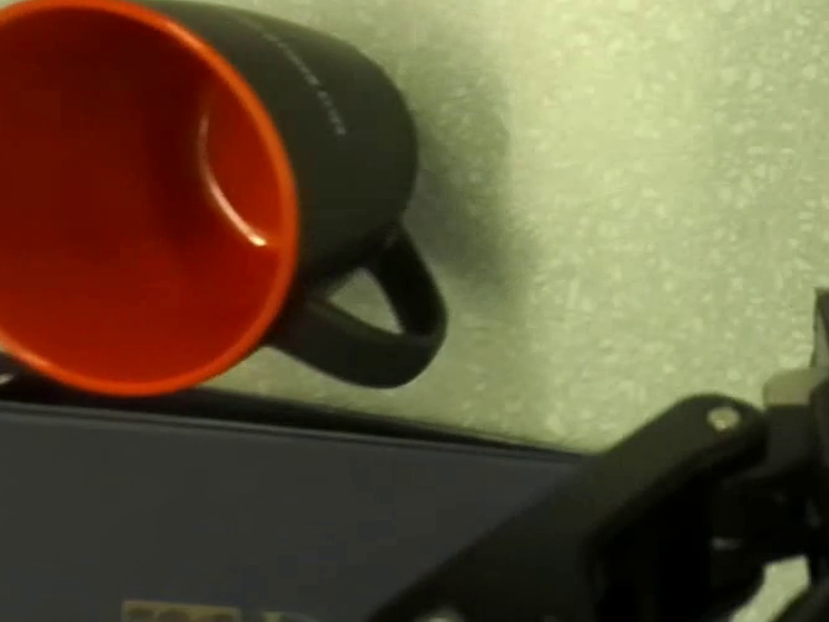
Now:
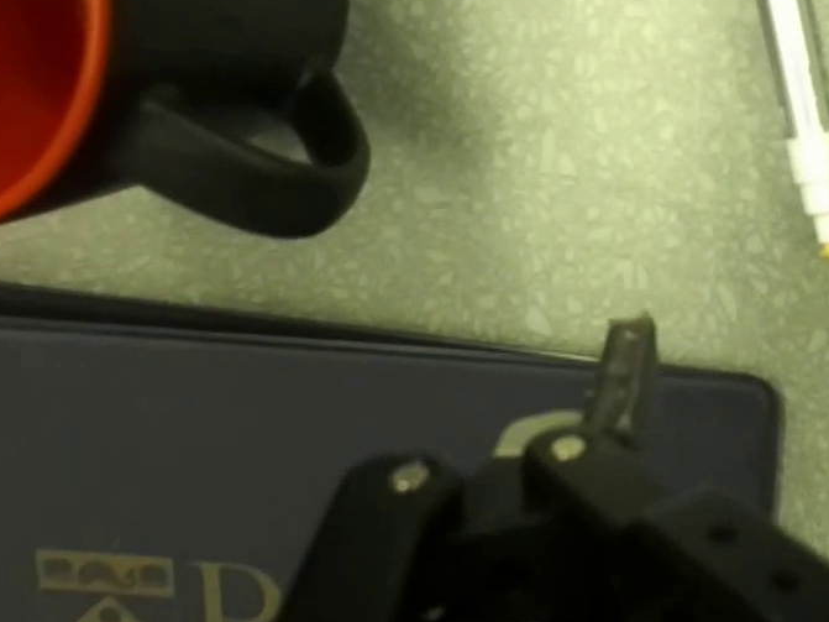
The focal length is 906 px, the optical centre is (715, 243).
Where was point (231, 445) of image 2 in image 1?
[298, 518]
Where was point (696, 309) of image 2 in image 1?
hidden
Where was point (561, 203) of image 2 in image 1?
[581, 333]
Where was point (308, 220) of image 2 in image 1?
[397, 373]
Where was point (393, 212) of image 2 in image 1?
hidden
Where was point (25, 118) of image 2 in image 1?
[156, 263]
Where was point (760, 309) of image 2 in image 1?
hidden
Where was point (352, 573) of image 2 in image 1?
on the gripper
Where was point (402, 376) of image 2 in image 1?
[446, 468]
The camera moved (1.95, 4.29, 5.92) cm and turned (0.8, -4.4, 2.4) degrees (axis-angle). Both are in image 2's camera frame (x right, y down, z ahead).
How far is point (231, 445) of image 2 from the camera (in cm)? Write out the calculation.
In image 1: (298, 518)
Lens distortion: small
Corrected for the turn = (298, 518) rotated by (-0.8, 4.4, -2.4) degrees = (390, 538)
Parallax in x = 390 − 231 = 159 px
Pixels from centre = 390 − 715 = -325 px
Depth = (focal length × move right − pixels from centre × move ahead) / parallax = (906 × 1.95 − (-325) × 5.92) / 159 = (1766.7 − (-1924)) / 159 = 3690.7 / 159 = 23.2 cm
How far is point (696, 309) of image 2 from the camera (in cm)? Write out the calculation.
In image 1: hidden, so can't triangulate
Depth by eye ≈ 22.3 cm
